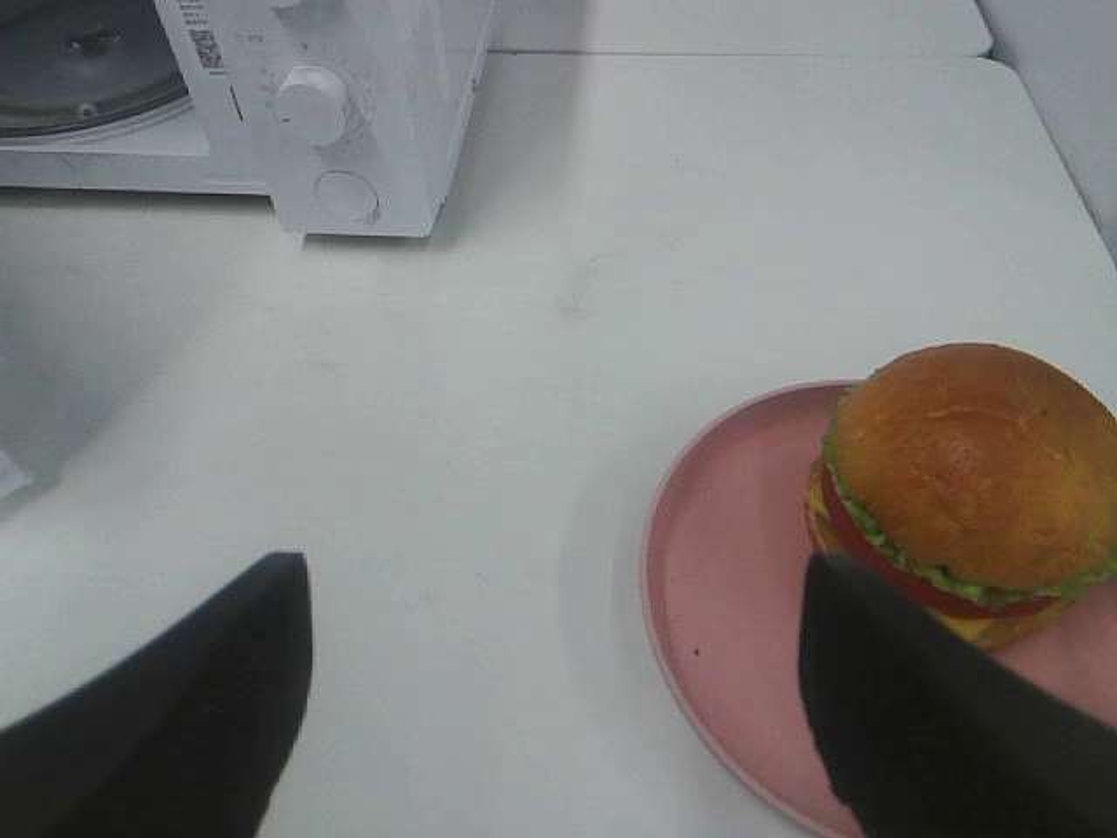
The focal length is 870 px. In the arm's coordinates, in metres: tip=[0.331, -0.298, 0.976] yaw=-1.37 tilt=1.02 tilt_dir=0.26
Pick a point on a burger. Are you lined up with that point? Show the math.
Burger: pixel (966, 493)
Where the gripper would land if lowered vertically: below the image
Gap right in the image ≈ 0.131 m
Gap up in the image ≈ 0.106 m
Image right, in the arm's axes = (cos(yaw), sin(yaw)) = (cos(-1.37), sin(-1.37)) = (0.199, -0.980)
Image up, in the arm's axes = (-sin(yaw), cos(yaw)) = (0.980, 0.199)
Move = gap right × image right + gap up × image up = 0.131 × (0.199, -0.980) + 0.106 × (0.980, 0.199) = (0.130, -0.107) m
New position = tip + move = (0.331, -0.298) + (0.130, -0.107) = (0.461, -0.405) m
Distance to move = √(0.130² + (-0.107)²) = 0.168 m
Lined up (within 0.02 m)? 0.168 ≥ 0.02, so no
